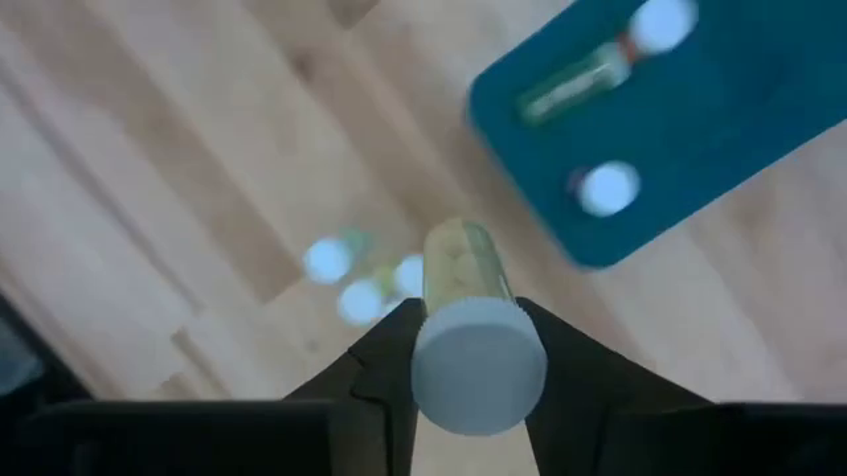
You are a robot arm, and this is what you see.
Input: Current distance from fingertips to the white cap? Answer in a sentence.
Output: Distance is 32 mm.
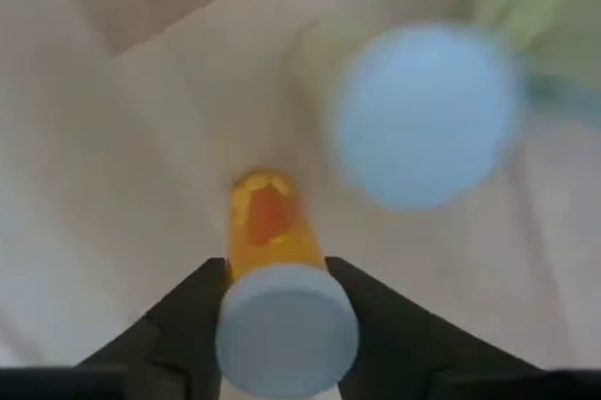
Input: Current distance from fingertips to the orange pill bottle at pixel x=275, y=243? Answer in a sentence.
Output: Distance is 21 mm.
